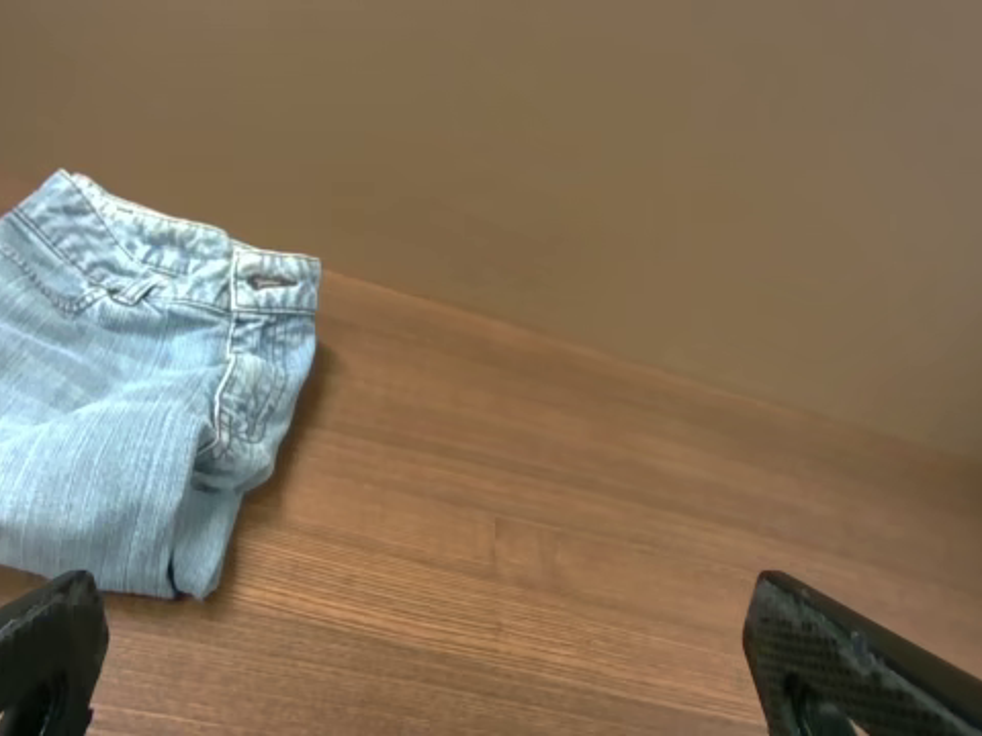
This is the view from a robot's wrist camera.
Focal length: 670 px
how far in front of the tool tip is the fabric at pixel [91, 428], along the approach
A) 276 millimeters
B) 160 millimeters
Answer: B)
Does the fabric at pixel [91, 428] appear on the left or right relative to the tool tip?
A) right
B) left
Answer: B)
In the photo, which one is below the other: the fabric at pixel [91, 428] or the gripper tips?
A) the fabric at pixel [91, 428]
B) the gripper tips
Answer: B)
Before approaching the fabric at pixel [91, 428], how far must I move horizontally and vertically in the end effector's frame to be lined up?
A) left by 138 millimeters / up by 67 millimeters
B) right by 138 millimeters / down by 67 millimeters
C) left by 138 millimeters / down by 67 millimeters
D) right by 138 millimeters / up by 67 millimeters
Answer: C)
